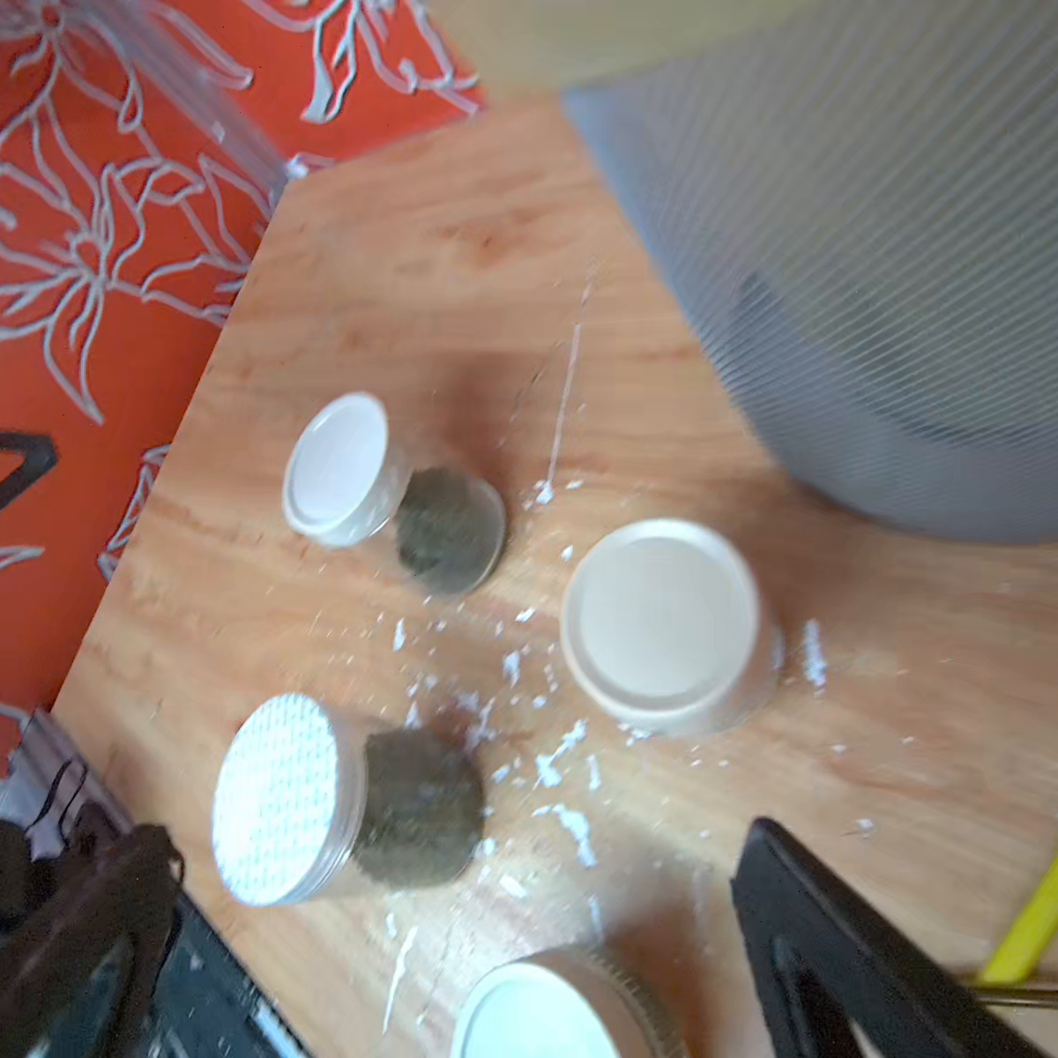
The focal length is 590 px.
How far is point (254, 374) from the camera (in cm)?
69.6
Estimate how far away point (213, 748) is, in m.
0.503
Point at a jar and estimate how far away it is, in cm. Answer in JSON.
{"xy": [371, 490], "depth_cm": 31.4}
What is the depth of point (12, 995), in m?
0.061
